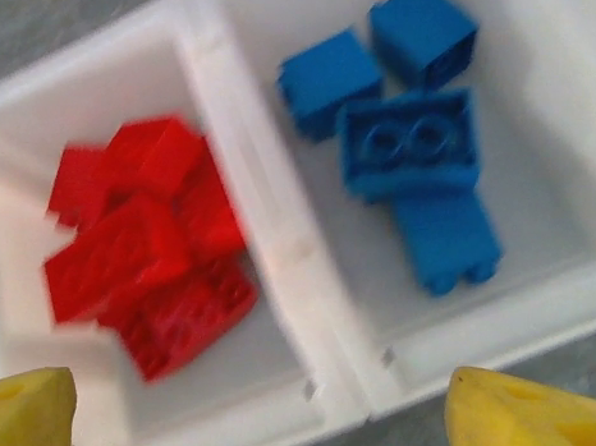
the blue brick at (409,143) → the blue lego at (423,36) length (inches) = 2.6
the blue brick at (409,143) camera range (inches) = 7.2
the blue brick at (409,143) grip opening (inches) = 1.9
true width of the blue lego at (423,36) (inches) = 1.9
